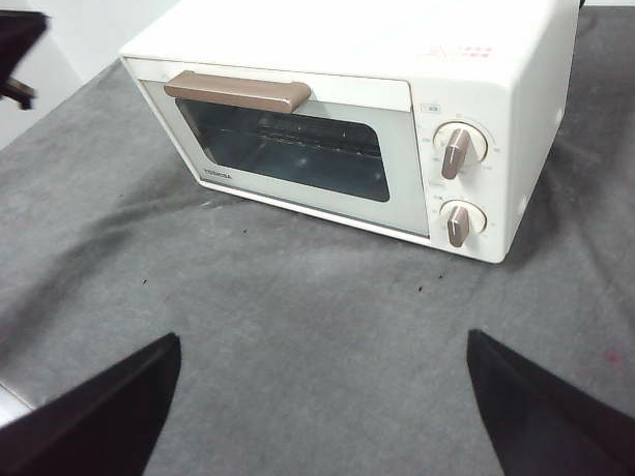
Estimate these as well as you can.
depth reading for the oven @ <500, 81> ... 271 millimeters
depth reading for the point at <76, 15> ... 1179 millimeters
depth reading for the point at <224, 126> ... 531 millimeters
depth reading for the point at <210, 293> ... 488 millimeters
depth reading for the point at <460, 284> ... 421 millimeters
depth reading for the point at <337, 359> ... 404 millimeters
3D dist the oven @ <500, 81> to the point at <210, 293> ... 341 millimeters
